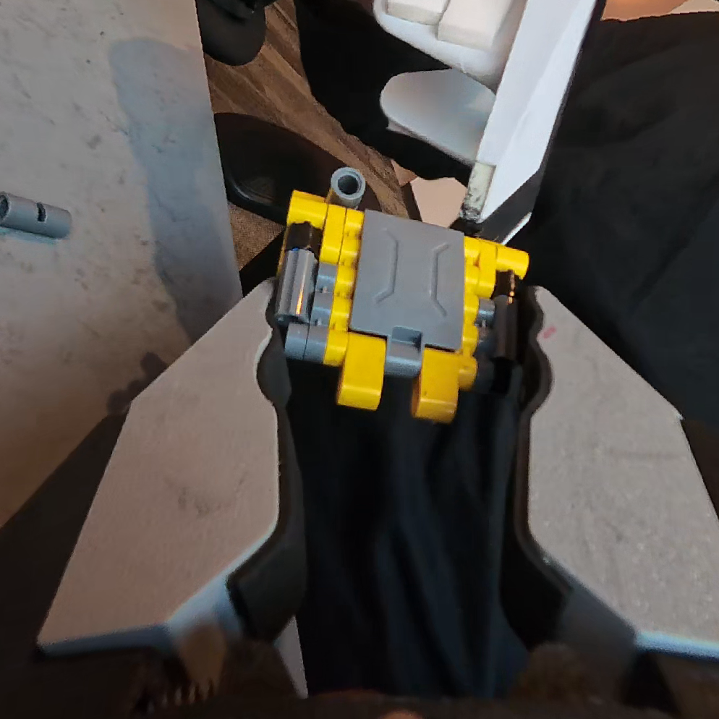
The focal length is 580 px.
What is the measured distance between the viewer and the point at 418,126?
0.189 meters

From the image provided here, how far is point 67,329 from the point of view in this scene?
153 millimetres

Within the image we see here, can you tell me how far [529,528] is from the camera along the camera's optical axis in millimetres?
73

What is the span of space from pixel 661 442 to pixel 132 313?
5.67 inches

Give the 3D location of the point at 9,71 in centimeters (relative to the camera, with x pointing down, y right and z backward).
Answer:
(-8.5, -10.2, -17.8)

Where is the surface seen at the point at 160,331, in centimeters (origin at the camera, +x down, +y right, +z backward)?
(-0.9, -5.8, -17.9)

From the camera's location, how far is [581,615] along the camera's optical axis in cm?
6.5

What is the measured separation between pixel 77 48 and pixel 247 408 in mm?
185

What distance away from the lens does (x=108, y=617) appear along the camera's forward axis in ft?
0.221

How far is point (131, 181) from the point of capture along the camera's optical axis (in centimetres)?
20.1

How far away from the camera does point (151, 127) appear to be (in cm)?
22.6

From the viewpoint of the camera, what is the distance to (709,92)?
0.308m

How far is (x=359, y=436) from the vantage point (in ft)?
0.876

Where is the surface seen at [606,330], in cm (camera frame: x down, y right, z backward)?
(-1.6, 12.5, -28.3)
